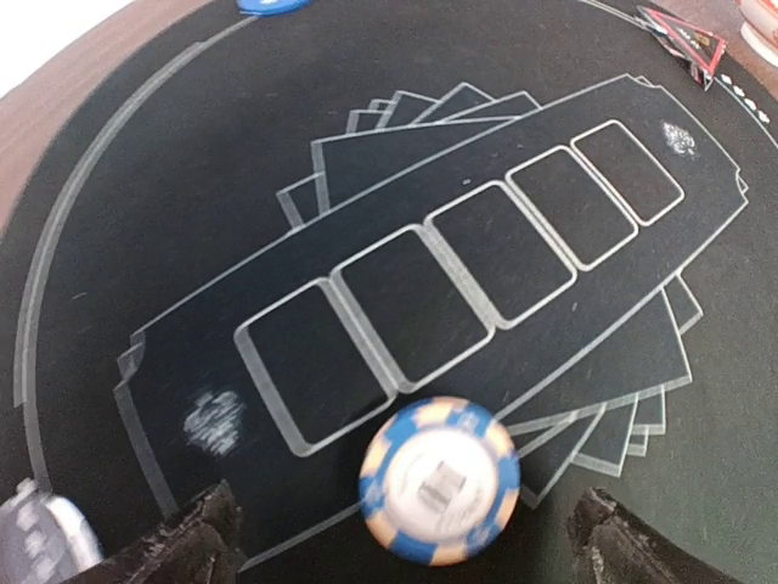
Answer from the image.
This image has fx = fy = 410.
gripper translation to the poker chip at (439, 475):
right: 0.3 inches, up: 0.3 inches, forward: 0.3 inches
